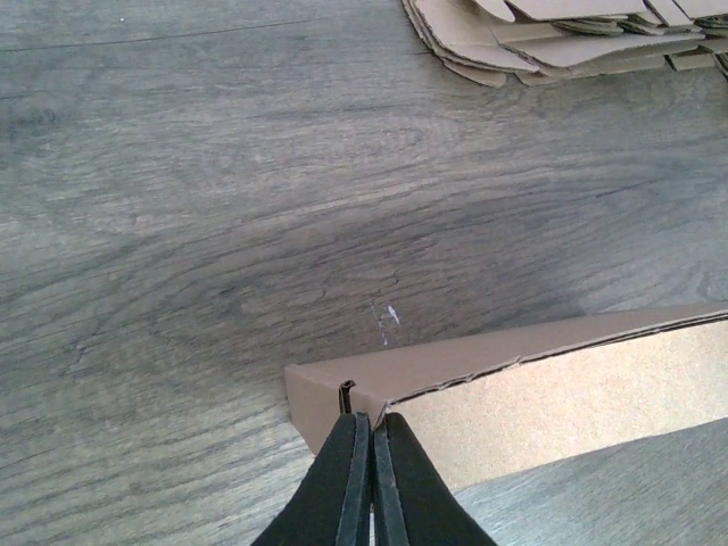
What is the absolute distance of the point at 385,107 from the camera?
1.011 ft

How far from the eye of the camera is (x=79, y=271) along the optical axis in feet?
0.743

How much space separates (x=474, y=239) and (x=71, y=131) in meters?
0.248

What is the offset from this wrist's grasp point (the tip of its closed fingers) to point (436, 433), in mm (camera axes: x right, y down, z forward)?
(15, 2, 10)

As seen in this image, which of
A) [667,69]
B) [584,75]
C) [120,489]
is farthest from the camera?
[667,69]

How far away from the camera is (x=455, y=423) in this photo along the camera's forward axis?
0.352 feet

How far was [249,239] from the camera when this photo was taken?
0.254 m

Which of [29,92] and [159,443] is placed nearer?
[159,443]

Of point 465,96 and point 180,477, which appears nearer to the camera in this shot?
point 180,477

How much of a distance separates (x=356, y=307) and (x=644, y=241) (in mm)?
229

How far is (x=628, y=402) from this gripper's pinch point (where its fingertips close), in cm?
7.9

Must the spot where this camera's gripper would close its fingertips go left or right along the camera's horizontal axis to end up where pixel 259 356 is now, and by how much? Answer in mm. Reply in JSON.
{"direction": "left", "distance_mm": 58}

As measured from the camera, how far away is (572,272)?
30.4 centimetres

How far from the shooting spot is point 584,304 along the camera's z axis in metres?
0.298

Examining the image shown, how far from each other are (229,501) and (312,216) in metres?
0.158

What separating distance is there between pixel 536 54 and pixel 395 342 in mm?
245

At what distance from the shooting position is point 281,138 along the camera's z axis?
28.0 centimetres

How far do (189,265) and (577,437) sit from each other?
0.202 metres

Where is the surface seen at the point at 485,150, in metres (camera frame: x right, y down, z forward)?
(0.083, -0.090, 0.318)

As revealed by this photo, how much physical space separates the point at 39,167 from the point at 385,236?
195 mm

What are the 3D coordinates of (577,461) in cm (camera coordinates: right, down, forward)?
(12.4, 10.9, 26.2)

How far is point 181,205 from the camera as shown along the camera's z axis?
0.251 metres

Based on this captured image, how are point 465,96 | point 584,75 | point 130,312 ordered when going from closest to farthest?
point 130,312, point 465,96, point 584,75

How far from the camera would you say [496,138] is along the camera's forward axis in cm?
32.5

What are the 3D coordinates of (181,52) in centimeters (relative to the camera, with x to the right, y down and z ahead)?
(-11.9, -14.3, 28.2)

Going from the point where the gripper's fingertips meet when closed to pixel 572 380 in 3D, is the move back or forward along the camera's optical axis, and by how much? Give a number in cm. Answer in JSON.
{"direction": "forward", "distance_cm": 2.4}

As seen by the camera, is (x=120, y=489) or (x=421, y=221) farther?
(x=421, y=221)
